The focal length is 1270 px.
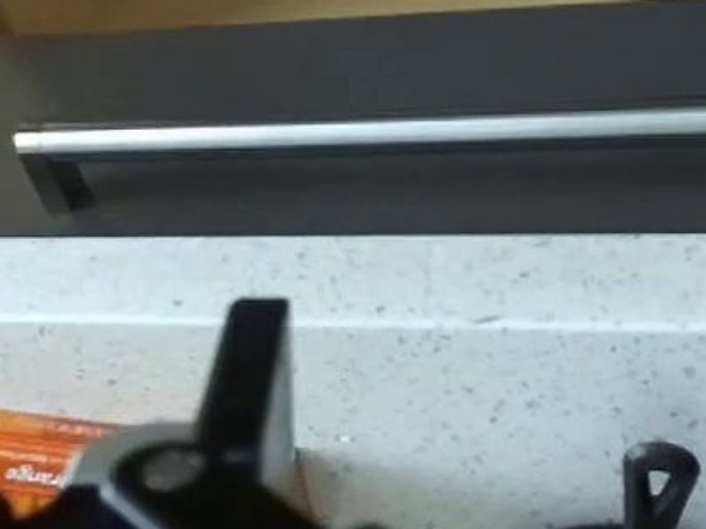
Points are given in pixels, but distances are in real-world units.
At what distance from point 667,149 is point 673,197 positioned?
0.019 m

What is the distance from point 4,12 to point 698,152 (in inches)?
17.02

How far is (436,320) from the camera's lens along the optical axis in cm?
37.0

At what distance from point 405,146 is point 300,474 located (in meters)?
0.118

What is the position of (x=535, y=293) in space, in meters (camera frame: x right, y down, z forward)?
(0.053, 0.008, 0.369)

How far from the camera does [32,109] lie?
0.528 metres

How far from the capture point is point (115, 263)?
16.48 inches

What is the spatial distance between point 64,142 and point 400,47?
132mm

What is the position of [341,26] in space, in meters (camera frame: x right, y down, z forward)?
(-0.004, -0.097, 0.512)

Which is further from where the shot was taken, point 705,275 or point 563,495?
point 563,495

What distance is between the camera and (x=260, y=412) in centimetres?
12.8

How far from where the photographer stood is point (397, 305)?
378 millimetres

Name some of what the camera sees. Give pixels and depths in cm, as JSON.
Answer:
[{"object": "kitchen counter", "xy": [481, 410], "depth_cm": 39.2}]

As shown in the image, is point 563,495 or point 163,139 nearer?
point 563,495

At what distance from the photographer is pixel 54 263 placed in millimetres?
427

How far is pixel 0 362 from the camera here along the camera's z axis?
0.431m

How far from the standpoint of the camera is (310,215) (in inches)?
16.83

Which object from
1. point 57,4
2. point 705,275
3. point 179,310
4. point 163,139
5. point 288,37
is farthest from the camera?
point 57,4
